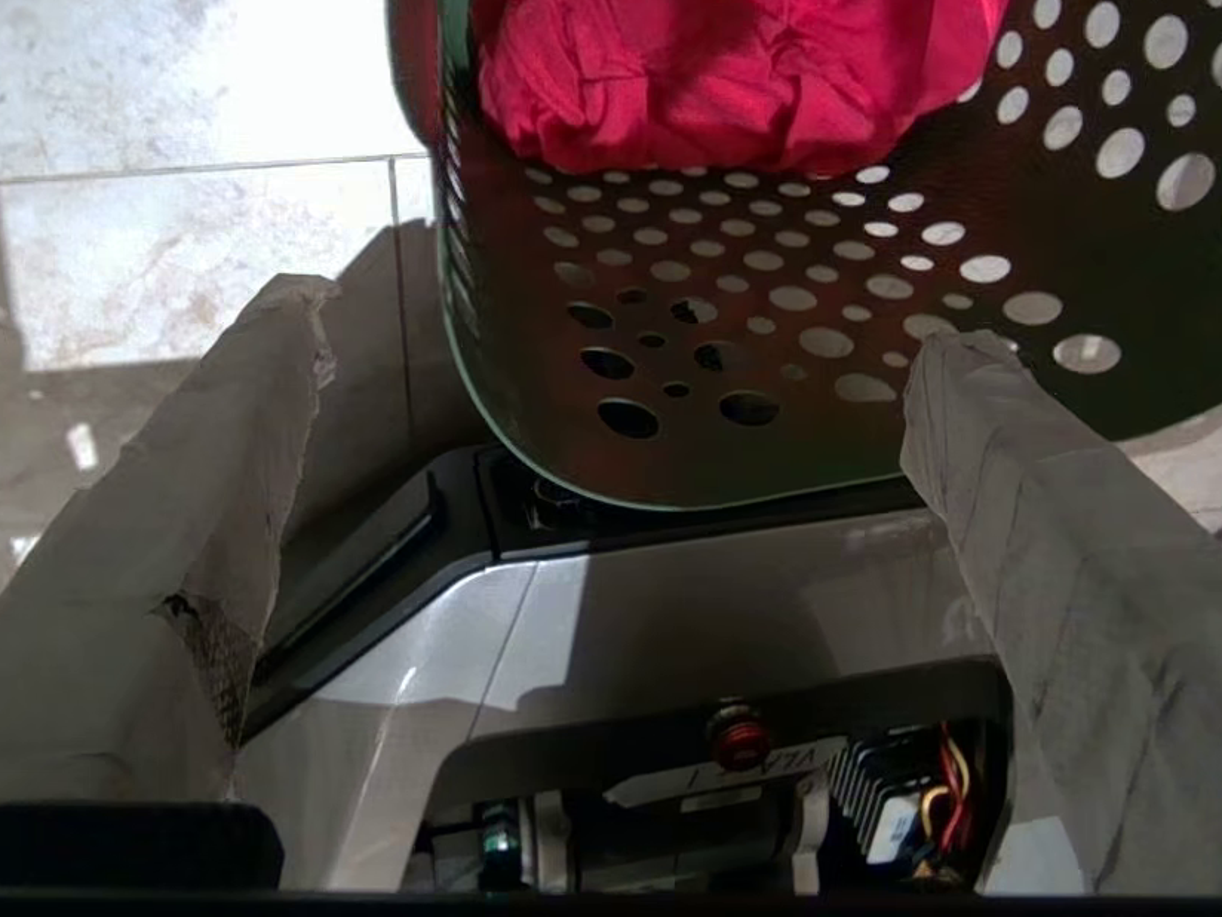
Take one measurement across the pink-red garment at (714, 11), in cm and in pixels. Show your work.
Real span ≈ 21.5 cm
Opposite edges: (473, 11), (1003, 11)
Span in the image = 1003 − 473 = 530 px
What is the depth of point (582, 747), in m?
0.404
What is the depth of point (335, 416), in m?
0.605
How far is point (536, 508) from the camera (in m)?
0.366
